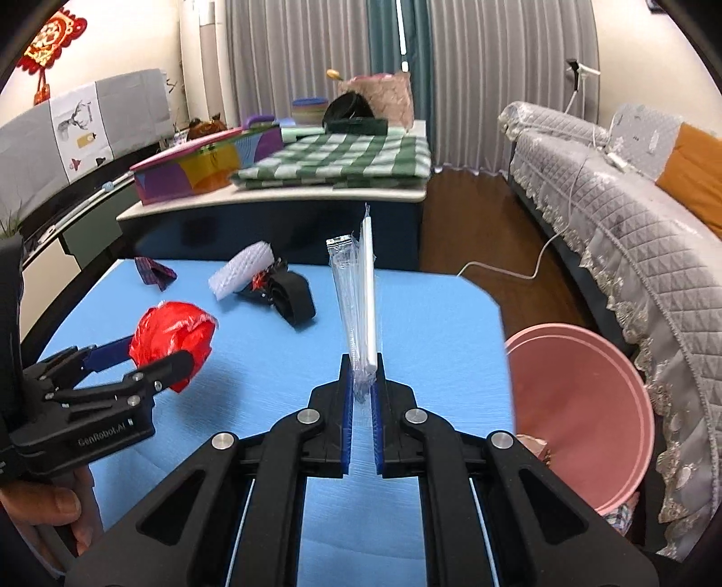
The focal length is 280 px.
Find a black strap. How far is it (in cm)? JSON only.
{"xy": [289, 290], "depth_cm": 25.7}
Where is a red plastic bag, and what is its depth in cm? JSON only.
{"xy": [171, 327], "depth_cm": 15.9}
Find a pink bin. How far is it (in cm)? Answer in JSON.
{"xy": [580, 396], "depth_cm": 29.6}
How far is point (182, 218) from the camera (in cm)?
35.5
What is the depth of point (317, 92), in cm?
166.4
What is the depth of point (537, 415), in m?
0.362
